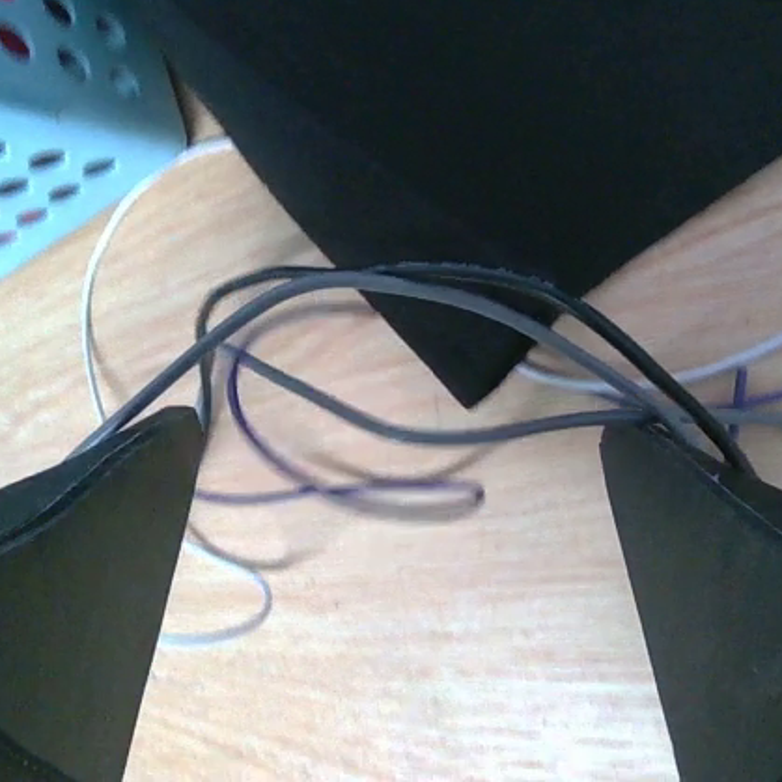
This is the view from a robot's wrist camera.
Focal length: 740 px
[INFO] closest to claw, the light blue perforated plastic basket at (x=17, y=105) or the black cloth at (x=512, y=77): black cloth
